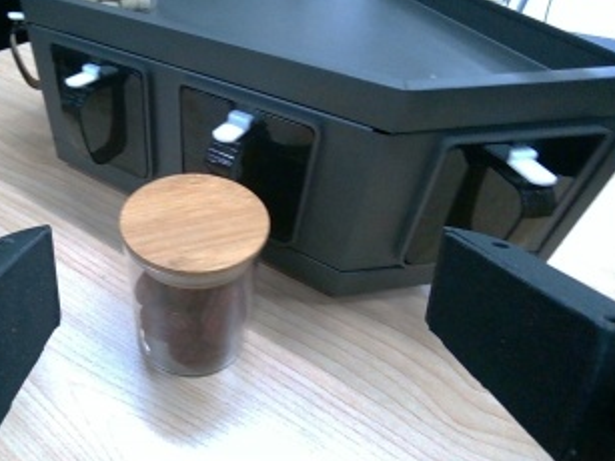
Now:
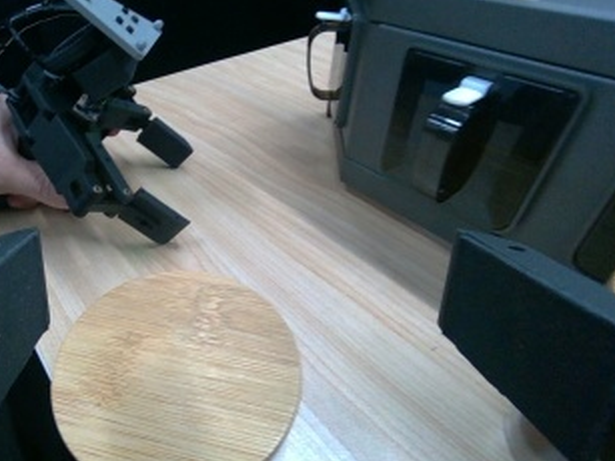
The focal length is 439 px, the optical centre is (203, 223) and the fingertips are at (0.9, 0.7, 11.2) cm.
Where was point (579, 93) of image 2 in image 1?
[141, 72]
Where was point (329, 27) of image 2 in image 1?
[20, 26]
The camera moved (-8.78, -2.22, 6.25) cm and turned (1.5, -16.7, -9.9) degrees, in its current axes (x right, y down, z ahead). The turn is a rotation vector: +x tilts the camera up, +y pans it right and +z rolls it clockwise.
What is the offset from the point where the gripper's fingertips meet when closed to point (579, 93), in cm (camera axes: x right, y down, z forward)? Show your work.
Match in image 1: (141, 72)
Lens distortion: small
With the camera's turn undone = (141, 72) rotated by (-1.5, 16.7, 9.9) degrees = (295, 86)
Disparity in x = 295 - 579 = -284 px
Pixels from centre = 295 - 203 = 92 px
Depth = (focal length × move right - pixels from centre × move ahead) / disparity = (439 × (-8.78) - 92 × 6.25) / (-284) = (-3854.42 - 575) / (-284) = -4429.42 / (-284) = 15.6 cm
Right of the camera ≈ 13.5 cm
Down from the camera ≈ -4.7 cm
Offset = (right, down, depth) - fingertips = (13.5, -4.7, 15.6) - (0.9, 0.7, 11.2) = (12.6, -5.4, 4.4) cm
Is that point where the fingertips would close? no
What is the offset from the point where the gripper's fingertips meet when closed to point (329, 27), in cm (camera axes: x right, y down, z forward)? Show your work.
Match in image 1: (20, 26)
Lens distortion: small
With the camera's turn undone = (20, 26) rotated by (-1.5, 16.7, 9.9) degrees = (190, 36)
Disparity in x = 190 - 329 = -139 px
Pixels from centre = 190 - 203 = -13 px
Depth = (focal length × move right - pixels from centre × move ahead) / disparity = (439 × (-8.78) - (-13) × 6.25) / (-139) = (-3854.42 - (-81.25)) / (-139) = -3773.17 / (-139) = 27.1 cm
Right of the camera ≈ 7.9 cm
Down from the camera ≈ -12.3 cm
Offset = (right, down, depth) - fingertips = (7.9, -12.3, 27.1) - (0.9, 0.7, 11.2) = (7.0, -13.0, 15.9) cm
Is that point where the fingertips would close? no
